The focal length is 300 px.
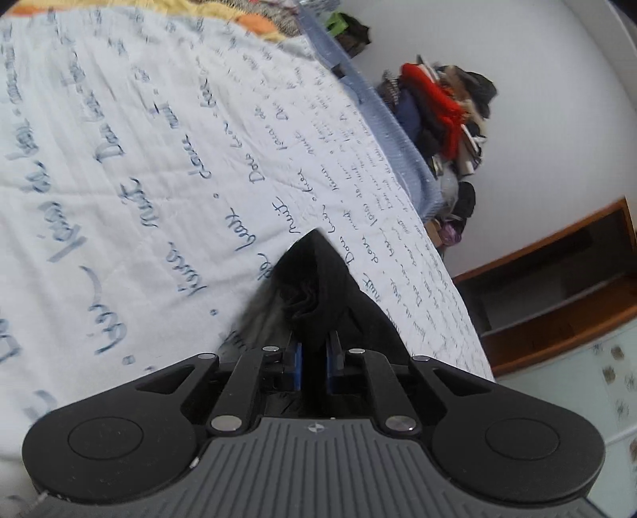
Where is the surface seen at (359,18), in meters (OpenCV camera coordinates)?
(0.453, -2.503, 2.153)

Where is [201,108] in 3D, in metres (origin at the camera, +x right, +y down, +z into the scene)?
(-0.119, -0.170, 0.265)

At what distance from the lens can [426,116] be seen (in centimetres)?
161.4

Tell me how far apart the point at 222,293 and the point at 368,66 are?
2.94 m

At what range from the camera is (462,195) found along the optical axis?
7.085 ft

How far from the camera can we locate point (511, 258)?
2276 millimetres

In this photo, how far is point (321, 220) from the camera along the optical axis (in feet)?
1.16

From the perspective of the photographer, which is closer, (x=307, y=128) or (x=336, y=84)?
(x=307, y=128)

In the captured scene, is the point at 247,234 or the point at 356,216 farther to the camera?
the point at 356,216

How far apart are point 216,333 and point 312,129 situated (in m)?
0.38

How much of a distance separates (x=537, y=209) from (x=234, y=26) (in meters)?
2.64

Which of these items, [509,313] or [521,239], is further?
[509,313]

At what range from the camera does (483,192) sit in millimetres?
2226

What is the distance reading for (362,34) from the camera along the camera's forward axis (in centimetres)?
209.2

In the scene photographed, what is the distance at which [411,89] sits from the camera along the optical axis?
1654 millimetres

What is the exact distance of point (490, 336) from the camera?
2721mm

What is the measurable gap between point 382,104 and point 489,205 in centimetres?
172.1

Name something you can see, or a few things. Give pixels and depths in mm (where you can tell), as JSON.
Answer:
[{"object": "black pants", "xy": [315, 279]}, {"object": "pale blue sheet", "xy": [402, 140], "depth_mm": 1066}]
